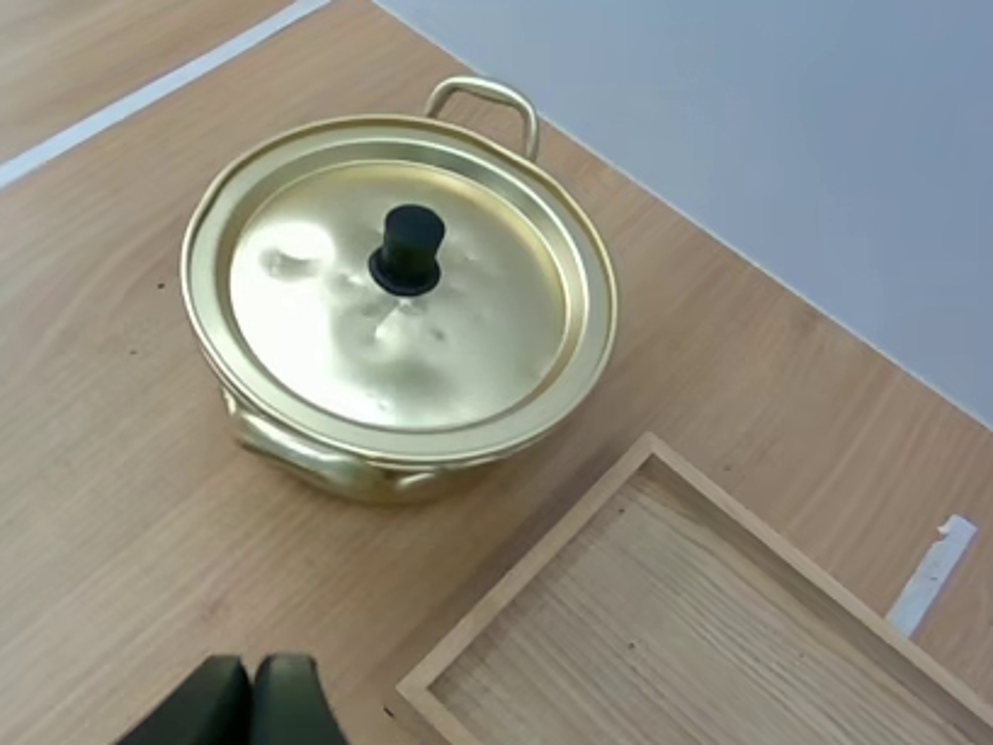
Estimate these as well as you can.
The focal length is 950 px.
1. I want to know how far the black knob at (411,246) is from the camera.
The camera is 34.0 cm from the black knob at (411,246).
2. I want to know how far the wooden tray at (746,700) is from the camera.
The camera is 36.1 cm from the wooden tray at (746,700).
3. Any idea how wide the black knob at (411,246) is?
Probably around 2.2 cm.
